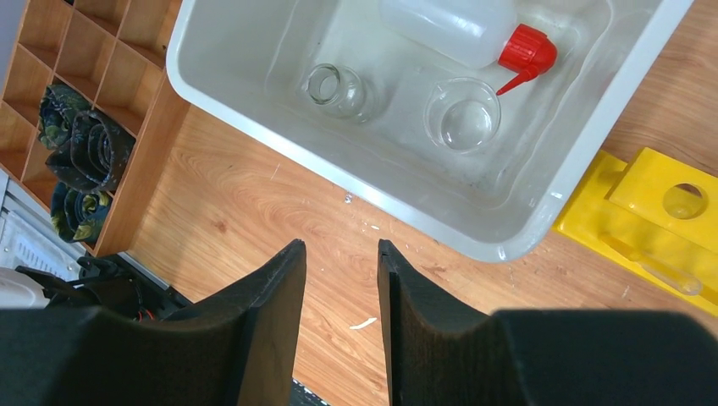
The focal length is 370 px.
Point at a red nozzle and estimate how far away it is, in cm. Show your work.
Pixel: (525, 51)
Opposite edges: (512, 88), (541, 31)
Size in pixels = √((541 - 512)² + (88 - 31)²) = 64 px
True size ≈ 5.1 cm
Distance from the camera = focal length × true size / size in pixels = 370 × 5.1 / 64 = 29.5 cm
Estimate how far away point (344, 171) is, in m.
0.231
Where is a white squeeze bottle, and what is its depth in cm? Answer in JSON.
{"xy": [453, 25], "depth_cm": 29.6}
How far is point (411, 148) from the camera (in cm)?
35.8
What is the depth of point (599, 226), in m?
0.298
